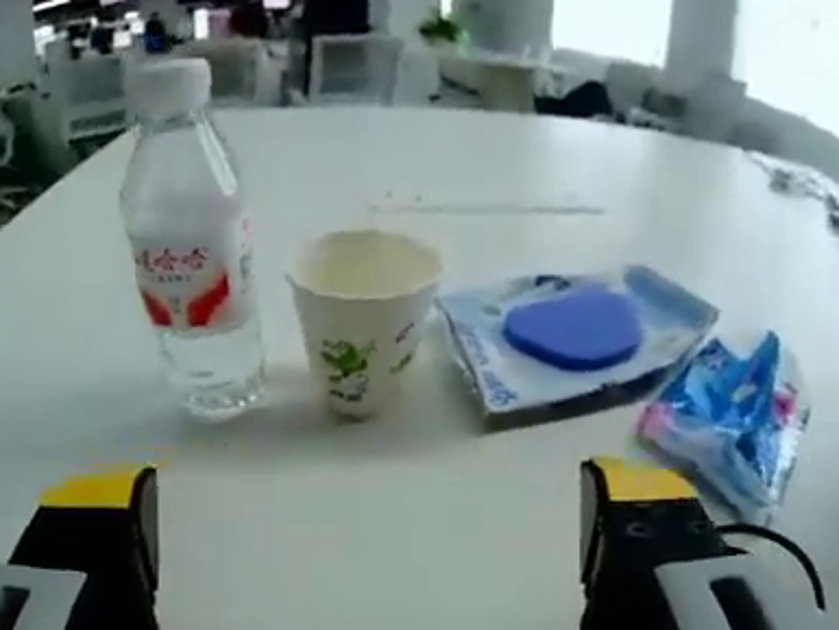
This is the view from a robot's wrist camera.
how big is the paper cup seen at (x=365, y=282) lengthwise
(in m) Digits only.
0.087
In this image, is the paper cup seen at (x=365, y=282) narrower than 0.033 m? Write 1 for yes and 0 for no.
0
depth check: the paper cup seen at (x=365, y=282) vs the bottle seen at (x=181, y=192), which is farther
paper cup
